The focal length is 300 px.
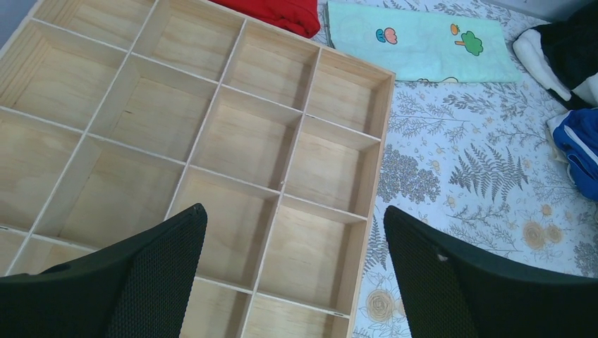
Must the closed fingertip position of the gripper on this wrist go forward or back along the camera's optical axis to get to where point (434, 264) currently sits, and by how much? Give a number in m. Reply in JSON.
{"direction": "back", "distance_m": 0.053}

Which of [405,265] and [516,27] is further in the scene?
[516,27]

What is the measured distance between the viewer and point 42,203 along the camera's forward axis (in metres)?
0.330

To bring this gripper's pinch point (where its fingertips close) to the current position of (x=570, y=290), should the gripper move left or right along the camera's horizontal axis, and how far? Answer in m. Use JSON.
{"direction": "right", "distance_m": 0.046}

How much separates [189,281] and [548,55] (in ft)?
2.476

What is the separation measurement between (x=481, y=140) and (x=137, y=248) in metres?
0.548

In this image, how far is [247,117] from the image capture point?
41.3 centimetres

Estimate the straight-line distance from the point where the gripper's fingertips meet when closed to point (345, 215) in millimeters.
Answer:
228

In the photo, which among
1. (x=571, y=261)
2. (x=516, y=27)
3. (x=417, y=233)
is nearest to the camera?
(x=417, y=233)

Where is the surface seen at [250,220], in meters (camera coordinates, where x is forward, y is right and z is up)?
(0.377, -0.062, -0.060)

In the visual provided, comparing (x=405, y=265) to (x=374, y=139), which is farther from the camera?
(x=374, y=139)

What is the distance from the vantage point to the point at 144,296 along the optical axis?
89 millimetres

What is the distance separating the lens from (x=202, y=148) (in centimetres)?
38.2

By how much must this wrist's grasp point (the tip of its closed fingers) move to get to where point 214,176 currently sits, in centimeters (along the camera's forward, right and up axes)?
(19.8, -9.7, 1.4)

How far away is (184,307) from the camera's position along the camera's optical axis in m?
0.121

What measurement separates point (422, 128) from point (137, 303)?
1.562 ft

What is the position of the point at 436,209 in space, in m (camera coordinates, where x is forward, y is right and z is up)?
(0.447, 0.202, -0.055)

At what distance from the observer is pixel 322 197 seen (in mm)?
407

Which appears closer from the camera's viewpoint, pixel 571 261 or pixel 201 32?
pixel 201 32

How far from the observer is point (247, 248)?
0.366m

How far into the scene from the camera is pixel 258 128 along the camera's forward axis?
413 mm

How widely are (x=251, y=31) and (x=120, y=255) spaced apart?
39.8 cm

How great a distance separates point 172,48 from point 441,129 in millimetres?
423

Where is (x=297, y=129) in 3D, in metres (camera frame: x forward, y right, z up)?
(0.393, -0.004, 0.055)

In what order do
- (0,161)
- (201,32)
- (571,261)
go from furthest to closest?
(571,261) > (201,32) > (0,161)

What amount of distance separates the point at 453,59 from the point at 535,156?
222 millimetres

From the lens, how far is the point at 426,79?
501mm
